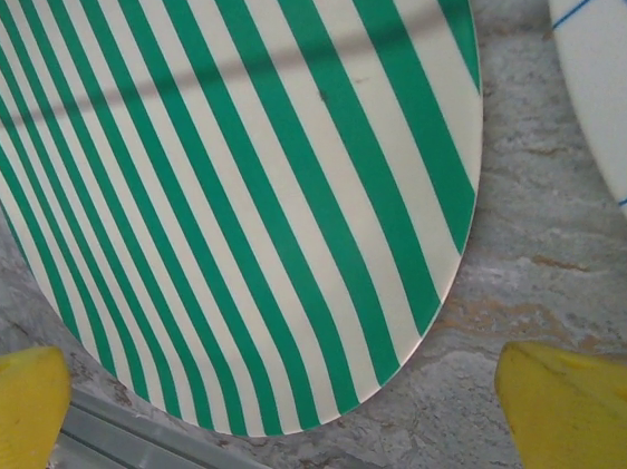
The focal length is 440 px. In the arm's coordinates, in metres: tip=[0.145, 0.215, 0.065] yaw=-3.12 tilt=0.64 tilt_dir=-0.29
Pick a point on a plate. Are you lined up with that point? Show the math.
Plate: pixel (229, 123)
Going straight down, the gripper lands at: (374, 285)
Gap right in the image: about -0.053 m
Gap up in the image: about 0.046 m
Image right, in the arm's axes = (cos(yaw), sin(yaw)) = (cos(-3.12), sin(-3.12)) = (-1.000, -0.022)
Image up, in the arm's axes = (-sin(yaw), cos(yaw)) = (0.022, -1.000)
Move = gap right * image right + gap up * image up = -0.053 * (-1.000, -0.022) + 0.046 * (0.022, -1.000) = (0.054, -0.045) m
Goal = tip + move = (0.145, 0.215) + (0.054, -0.045) = (0.199, 0.170) m
Length of the move = sqrt(0.054^2 + (-0.045)^2) = 0.070 m
Lined up (within 0.02 m)? 0.070 >= 0.02, so no
